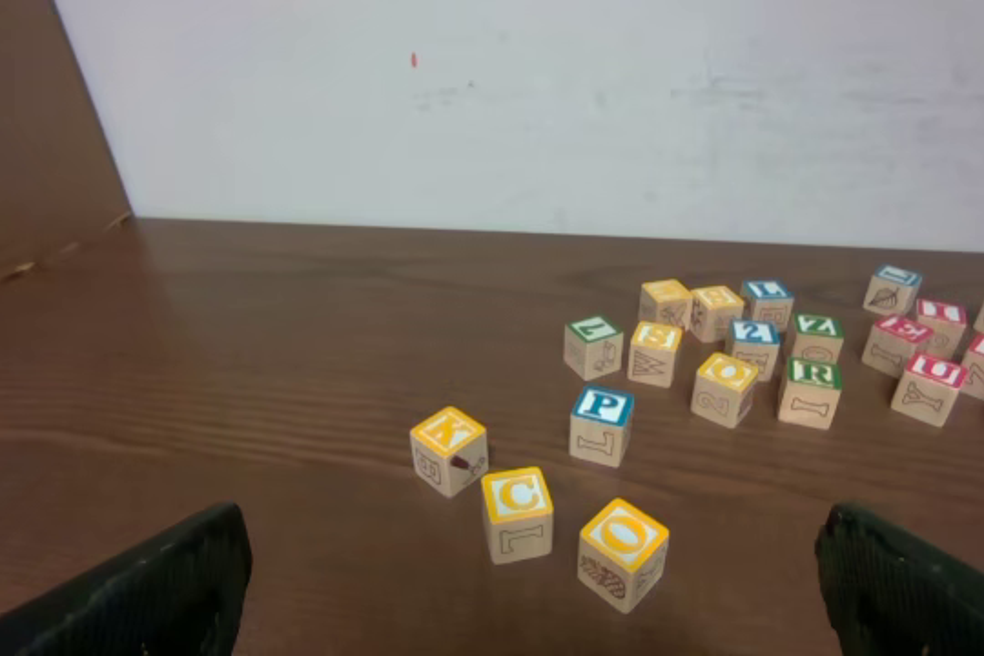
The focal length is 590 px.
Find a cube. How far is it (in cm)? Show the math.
Pixel: (624, 543)
Opposite edges: (592, 590), (650, 517)
Apparent size = √((650 - 592)² + (590 - 517)²) = 93 px
True size ≈ 4.1 cm
Depth = focal length · true size / apparent size = 590 · 4.1 / 93 = 26.0 cm
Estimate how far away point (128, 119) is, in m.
0.62
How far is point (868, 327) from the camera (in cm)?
45.9
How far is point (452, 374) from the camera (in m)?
0.41
